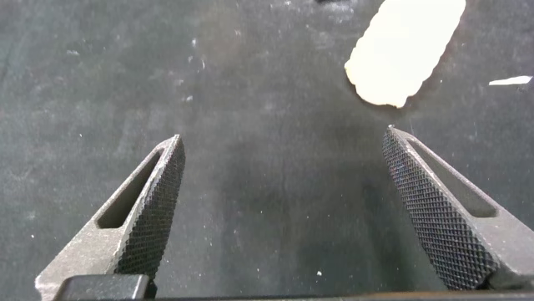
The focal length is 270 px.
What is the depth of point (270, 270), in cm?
17.1
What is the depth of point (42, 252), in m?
0.173
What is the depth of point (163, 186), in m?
0.097
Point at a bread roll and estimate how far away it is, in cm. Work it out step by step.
Position in the image: (404, 46)
Edges: (370, 22), (437, 64)
Apparent span = sqrt((437 - 370)^2 + (64 - 22)^2) = 79 px
Real span ≈ 5.9 cm
Distance from the camera = focal length * real span / apparent span = 270 * 5.9 / 79 = 20.2 cm
